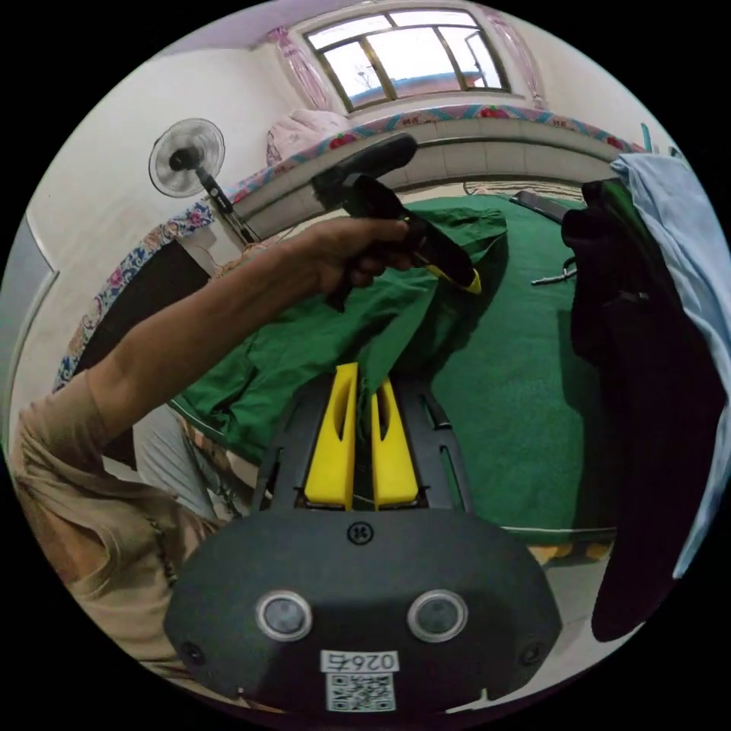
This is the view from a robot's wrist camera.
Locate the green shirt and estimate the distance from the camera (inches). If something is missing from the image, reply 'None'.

304,343, 17.8 inches

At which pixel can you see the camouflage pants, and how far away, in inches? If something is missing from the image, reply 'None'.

None

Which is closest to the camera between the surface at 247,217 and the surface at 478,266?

surface at 478,266

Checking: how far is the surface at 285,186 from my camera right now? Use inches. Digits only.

54.4

